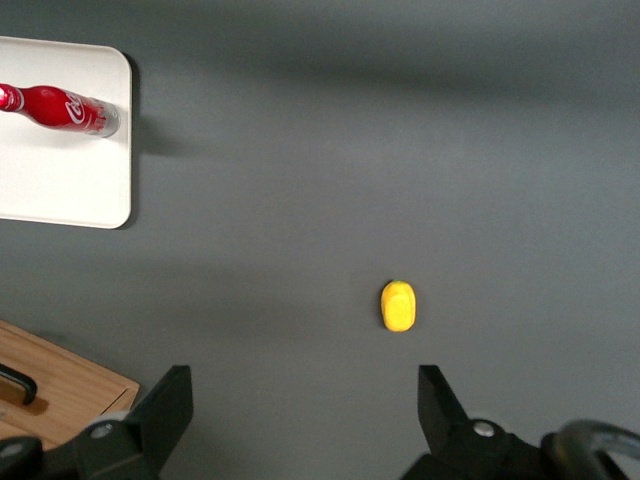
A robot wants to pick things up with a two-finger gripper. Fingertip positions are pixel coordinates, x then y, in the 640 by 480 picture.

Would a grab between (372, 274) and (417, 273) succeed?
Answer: No

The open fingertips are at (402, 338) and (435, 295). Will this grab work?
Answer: No

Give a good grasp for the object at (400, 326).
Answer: [[373, 303], [417, 301]]

